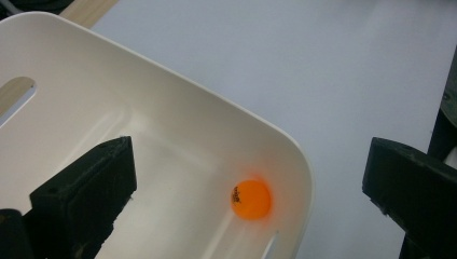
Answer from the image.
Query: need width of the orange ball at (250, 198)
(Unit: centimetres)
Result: ~4.3 centimetres
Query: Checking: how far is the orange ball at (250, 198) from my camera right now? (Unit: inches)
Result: ~10.2 inches
